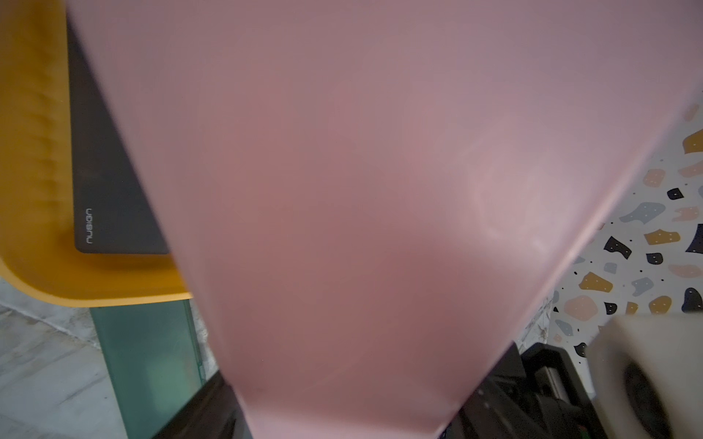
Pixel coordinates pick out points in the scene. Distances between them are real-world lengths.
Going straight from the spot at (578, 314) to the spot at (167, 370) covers 30.5 inches.
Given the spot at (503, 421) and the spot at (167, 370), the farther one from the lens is the spot at (167, 370).
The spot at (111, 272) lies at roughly 8.7 inches from the camera.
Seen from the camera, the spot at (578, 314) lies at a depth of 22.1 inches.
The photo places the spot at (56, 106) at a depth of 7.8 inches.
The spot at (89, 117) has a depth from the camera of 7.4 inches.
